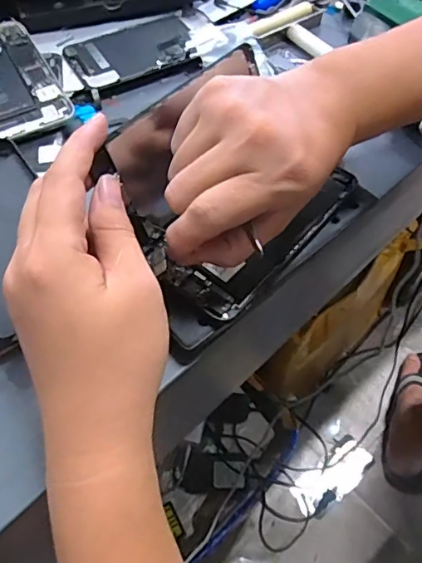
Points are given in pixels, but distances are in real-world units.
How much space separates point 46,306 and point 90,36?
34.1 centimetres

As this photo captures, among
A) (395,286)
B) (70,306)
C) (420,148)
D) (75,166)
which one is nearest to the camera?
(70,306)

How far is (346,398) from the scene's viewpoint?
3.434 feet

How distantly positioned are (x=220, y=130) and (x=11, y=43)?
0.29 meters

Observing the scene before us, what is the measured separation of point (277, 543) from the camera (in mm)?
925

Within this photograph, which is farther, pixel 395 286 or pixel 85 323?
pixel 395 286

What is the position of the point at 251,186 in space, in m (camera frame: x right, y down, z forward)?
(0.020, -0.049, 0.263)

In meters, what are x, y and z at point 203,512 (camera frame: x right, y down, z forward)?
(-0.010, 0.315, 0.741)

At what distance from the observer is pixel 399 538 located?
0.92 metres

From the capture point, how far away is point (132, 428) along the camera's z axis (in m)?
0.24

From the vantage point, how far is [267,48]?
48.4 cm

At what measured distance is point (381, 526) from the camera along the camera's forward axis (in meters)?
0.93

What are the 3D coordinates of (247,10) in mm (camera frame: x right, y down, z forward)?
(36, -272, 506)

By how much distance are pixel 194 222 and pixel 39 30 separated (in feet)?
1.08

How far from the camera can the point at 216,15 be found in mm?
507

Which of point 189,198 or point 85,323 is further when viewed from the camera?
point 189,198

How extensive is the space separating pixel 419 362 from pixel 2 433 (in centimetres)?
94.0

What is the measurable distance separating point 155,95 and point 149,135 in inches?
5.70

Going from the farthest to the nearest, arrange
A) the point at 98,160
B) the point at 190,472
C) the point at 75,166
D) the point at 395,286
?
the point at 395,286, the point at 190,472, the point at 98,160, the point at 75,166

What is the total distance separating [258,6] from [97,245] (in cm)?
36.9

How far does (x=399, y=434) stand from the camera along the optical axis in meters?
0.89

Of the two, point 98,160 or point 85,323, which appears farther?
point 98,160

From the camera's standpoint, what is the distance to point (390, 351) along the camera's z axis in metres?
1.11
